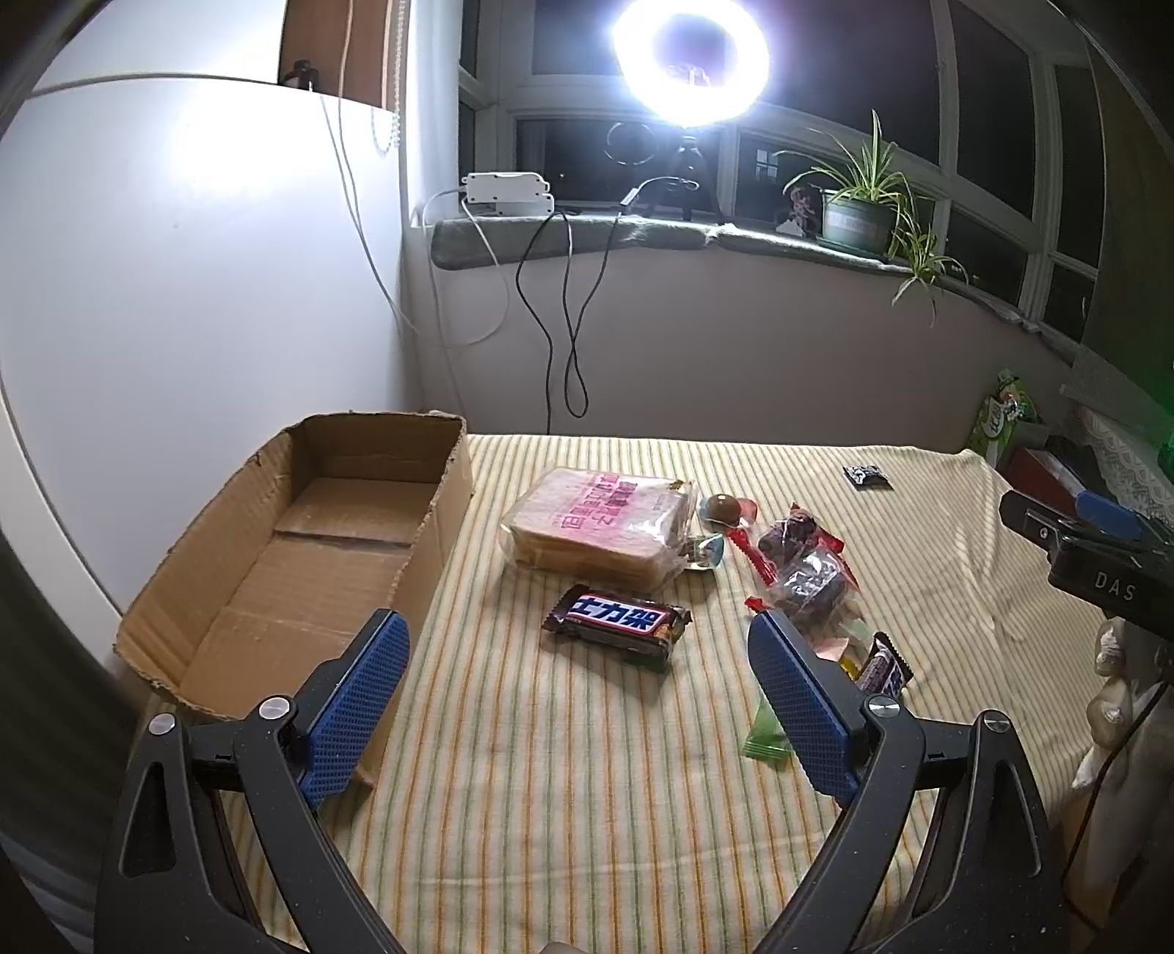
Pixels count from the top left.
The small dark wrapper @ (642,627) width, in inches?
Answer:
roughly 1.1 in
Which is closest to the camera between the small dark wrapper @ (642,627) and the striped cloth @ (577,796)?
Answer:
The striped cloth is nearer the lens.
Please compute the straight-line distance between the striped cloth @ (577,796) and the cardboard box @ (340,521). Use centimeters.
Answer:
Roughly 26.2 cm in a straight line.
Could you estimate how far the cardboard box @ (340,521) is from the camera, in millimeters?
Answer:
Maybe 318 mm.
